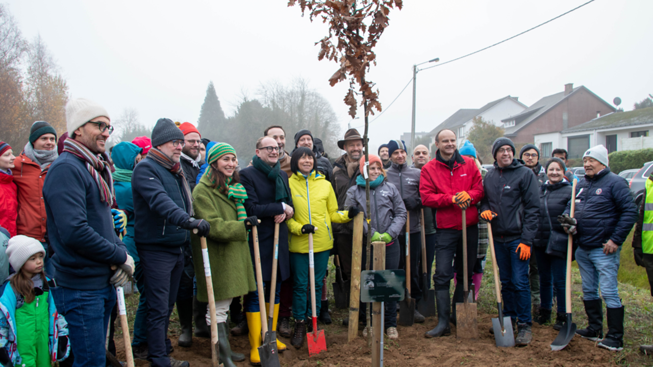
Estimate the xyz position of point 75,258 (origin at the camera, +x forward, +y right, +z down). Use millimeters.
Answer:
(2477, -1652, 495)

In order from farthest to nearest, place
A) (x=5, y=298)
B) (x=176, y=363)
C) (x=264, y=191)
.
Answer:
1. (x=264, y=191)
2. (x=176, y=363)
3. (x=5, y=298)

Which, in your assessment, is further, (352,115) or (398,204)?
(398,204)

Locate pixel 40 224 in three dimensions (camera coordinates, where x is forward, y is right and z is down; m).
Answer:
(3.85, -2.93, 0.41)

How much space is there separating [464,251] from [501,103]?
54.8 metres

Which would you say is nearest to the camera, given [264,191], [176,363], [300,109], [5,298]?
[5,298]

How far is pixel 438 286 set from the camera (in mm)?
4652

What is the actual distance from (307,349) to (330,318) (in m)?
0.95

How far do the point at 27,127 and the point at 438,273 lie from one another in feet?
87.8

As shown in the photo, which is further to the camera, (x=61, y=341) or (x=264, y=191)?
(x=264, y=191)

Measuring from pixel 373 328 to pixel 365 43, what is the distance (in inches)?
98.7

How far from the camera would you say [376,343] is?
10.9 feet

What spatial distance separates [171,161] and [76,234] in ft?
3.64

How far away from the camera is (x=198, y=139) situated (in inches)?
183

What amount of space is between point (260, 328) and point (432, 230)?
2.96m

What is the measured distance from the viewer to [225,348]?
349 centimetres

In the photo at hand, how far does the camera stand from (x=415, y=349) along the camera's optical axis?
411 cm

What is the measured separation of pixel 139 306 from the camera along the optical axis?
373cm

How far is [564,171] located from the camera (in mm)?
5074

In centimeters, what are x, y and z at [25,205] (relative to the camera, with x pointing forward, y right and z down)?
(383, -306, 22)

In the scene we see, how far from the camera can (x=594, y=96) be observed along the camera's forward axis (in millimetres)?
42281

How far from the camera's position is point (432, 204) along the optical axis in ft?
15.1

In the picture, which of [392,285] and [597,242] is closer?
[392,285]
